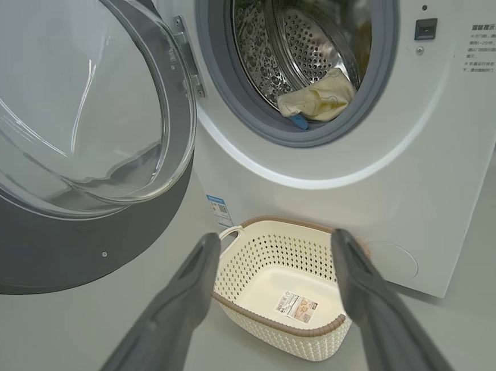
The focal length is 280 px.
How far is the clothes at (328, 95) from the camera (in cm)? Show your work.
Actual span ~ 12.0 cm
Edge pixels: (287, 117), (351, 84)
Span in pixels = sqrt((351 - 287)**2 + (117 - 84)**2) = 72 px
Depth = focal length * actual span / span in pixels = 280 * 12.0 / 72 = 46.7 cm
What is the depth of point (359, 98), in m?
0.371
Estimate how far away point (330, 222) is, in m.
0.522
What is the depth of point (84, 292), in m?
0.715
